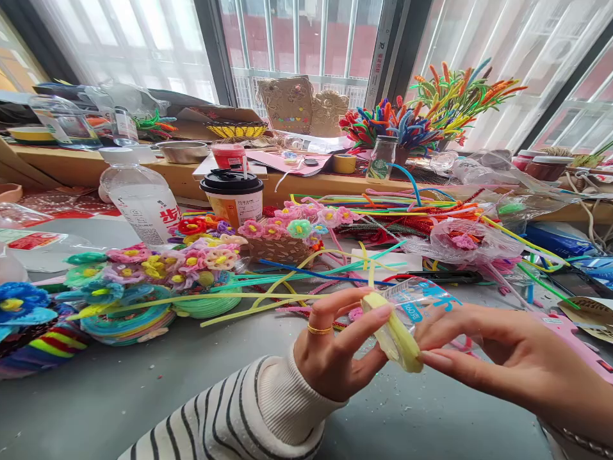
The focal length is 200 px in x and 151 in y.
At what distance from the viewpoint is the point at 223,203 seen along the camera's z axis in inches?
13.09

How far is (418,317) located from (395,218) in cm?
32.0

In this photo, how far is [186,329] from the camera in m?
0.276

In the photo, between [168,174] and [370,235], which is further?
[168,174]

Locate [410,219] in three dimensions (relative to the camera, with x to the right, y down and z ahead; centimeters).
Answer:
(21.2, -2.8, 38.2)

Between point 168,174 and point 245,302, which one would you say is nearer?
point 245,302

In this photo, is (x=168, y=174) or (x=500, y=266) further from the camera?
(x=168, y=174)

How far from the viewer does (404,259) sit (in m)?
0.365

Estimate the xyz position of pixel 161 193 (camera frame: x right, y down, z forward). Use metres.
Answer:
(-0.193, -0.066, 0.314)

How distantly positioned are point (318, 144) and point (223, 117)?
375mm

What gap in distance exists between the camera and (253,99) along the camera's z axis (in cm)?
94.8

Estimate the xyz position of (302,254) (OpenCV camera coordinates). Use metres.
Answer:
(-0.005, 0.054, 0.344)

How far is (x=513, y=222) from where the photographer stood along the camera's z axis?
1.265 ft

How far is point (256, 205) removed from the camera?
1.172ft

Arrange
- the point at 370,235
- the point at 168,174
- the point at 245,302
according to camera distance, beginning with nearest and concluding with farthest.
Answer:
the point at 245,302
the point at 370,235
the point at 168,174

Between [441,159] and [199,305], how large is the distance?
800mm

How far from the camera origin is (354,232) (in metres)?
0.473

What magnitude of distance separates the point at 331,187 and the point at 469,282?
37.4 cm

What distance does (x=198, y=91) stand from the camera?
0.964m

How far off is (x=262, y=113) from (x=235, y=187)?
0.894 meters

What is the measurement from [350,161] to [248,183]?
0.301 metres

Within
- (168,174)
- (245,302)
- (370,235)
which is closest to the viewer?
(245,302)

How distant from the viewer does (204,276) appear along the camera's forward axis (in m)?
0.261
